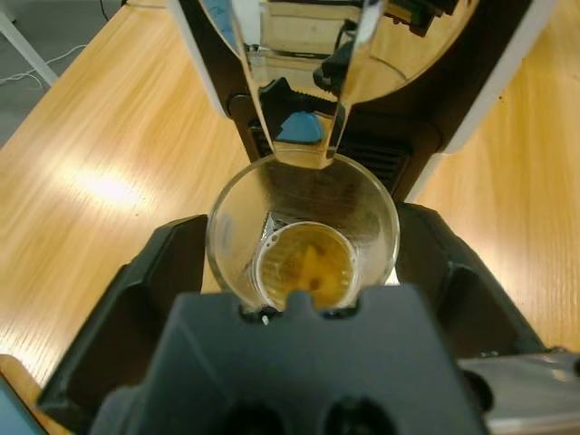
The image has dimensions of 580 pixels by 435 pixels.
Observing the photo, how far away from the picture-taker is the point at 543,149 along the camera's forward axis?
0.230 metres

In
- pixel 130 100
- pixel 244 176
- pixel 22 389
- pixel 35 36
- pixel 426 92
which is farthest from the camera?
pixel 35 36

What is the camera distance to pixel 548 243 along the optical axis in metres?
0.198

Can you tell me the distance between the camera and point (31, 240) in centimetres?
23.6

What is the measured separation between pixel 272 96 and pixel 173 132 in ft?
0.823

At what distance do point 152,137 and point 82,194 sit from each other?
85mm

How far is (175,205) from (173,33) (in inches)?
9.96

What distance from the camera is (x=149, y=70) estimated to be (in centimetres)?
31.2

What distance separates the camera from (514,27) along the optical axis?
0.201 ft

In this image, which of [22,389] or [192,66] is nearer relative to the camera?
[22,389]

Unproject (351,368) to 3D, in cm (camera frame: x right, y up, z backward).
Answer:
(0.9, -2.2, -4.4)

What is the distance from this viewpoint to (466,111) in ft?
0.280

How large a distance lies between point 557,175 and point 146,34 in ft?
1.555

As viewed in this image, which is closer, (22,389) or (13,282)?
(22,389)

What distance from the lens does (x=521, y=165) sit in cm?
22.6

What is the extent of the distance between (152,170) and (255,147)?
0.565ft

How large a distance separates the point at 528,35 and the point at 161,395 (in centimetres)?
10.9

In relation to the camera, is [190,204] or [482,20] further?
[190,204]

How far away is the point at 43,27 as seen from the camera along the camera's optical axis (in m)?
1.600

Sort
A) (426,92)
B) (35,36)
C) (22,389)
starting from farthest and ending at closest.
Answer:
(35,36) → (22,389) → (426,92)

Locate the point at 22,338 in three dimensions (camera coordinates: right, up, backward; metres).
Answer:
(-0.213, -0.081, -0.202)

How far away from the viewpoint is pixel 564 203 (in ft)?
0.687

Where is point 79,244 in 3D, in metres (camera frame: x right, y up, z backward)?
(-0.187, -0.008, -0.230)
